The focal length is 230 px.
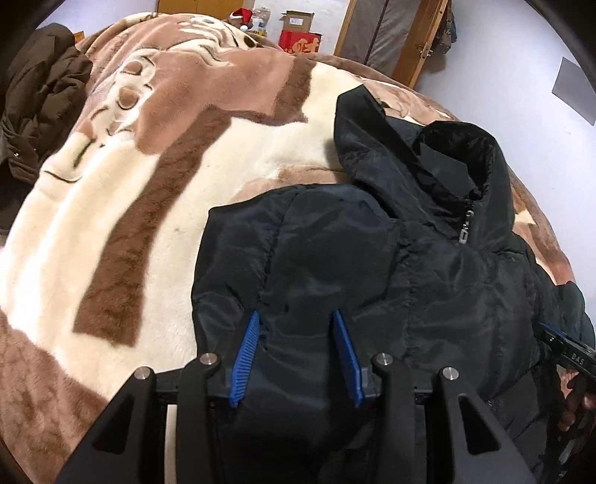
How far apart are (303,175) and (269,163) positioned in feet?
0.136

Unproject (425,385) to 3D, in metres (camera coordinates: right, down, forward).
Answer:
(0.046, 0.045, 0.061)

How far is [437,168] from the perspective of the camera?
234 millimetres

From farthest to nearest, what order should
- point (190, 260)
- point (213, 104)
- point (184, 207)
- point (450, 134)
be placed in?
point (213, 104) → point (450, 134) → point (184, 207) → point (190, 260)

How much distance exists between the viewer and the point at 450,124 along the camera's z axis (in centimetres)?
25.3

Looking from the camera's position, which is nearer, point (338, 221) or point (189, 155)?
point (338, 221)

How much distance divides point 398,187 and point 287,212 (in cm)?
13.3

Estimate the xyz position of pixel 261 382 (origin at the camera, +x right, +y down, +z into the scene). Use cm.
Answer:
(-1.5, 5.9, 9.3)

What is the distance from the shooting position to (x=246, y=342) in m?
0.088

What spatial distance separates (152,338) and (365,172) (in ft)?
0.777

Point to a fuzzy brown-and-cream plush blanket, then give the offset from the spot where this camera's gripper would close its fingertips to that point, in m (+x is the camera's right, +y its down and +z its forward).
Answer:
(156, 156), offset (-0.176, -0.160, 0.104)

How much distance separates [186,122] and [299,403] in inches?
14.58

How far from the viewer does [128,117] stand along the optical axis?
23.0 centimetres

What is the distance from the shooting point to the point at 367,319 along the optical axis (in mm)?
122

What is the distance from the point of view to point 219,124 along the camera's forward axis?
0.956ft

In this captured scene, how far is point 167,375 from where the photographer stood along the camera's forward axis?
0.066m

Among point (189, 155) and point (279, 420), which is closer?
point (279, 420)

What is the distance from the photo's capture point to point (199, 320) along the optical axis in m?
0.112
